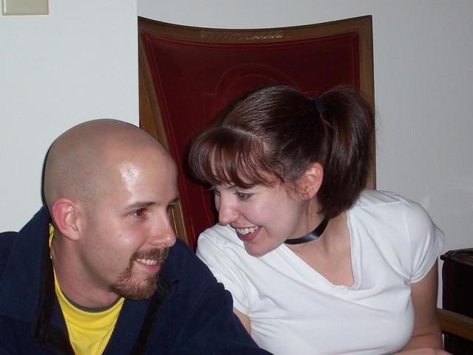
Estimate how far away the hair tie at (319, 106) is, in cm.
150.0
